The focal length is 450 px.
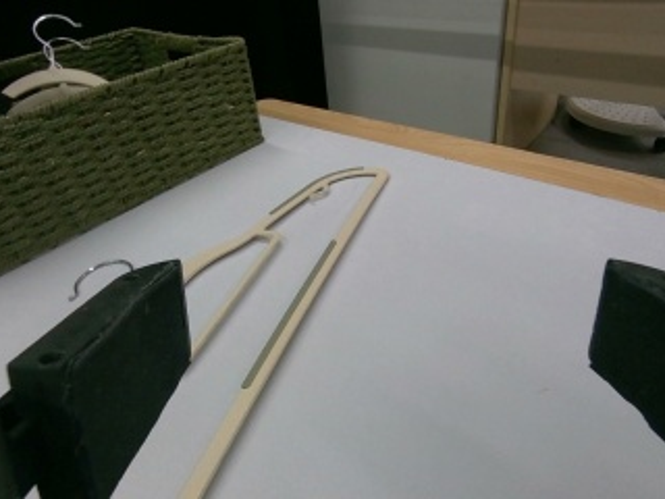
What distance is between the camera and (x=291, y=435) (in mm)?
243

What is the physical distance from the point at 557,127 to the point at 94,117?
1843mm

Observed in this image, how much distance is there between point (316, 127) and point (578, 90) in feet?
3.461

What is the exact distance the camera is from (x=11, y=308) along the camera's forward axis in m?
0.361

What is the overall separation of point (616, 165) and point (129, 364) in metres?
1.815

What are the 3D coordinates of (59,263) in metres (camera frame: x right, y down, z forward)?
(-0.242, 0.012, 0.405)

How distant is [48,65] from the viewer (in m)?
0.581

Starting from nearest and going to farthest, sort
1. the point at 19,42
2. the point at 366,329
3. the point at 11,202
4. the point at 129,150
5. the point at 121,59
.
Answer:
the point at 366,329 < the point at 11,202 < the point at 129,150 < the point at 121,59 < the point at 19,42

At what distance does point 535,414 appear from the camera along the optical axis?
23.3 cm

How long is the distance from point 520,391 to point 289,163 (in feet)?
1.150

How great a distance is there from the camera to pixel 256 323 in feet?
1.030

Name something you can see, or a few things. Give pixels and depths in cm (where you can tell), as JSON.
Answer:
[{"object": "hanger", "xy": [310, 281]}, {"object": "basket", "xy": [86, 156], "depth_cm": 41.8}]

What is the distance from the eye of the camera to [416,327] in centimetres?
29.2

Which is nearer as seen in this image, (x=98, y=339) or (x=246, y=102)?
(x=98, y=339)

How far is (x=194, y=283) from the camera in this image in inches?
14.08

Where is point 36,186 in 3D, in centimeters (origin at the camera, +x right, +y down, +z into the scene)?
(-25.5, -5.5, 39.5)

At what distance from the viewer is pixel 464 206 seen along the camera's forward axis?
396mm

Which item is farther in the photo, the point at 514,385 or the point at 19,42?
the point at 19,42
